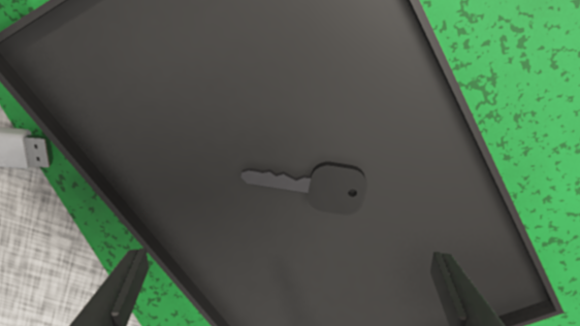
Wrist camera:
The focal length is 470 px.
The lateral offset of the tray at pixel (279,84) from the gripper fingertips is 0.5 cm left.
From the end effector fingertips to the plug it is 14.8 cm.
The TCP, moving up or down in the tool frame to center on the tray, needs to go 1.6 cm up.
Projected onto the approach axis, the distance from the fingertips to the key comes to 7.8 cm.
